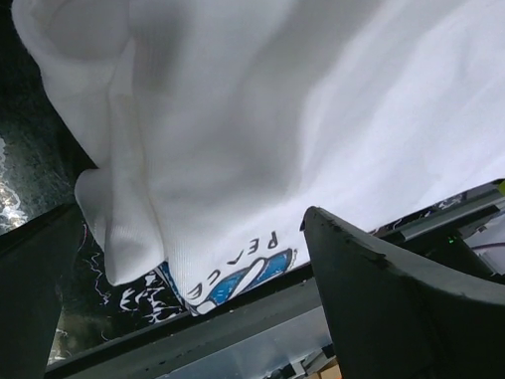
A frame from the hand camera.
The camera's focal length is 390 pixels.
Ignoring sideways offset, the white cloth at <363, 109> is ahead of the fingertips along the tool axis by 16 mm.
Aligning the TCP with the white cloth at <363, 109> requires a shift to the right.
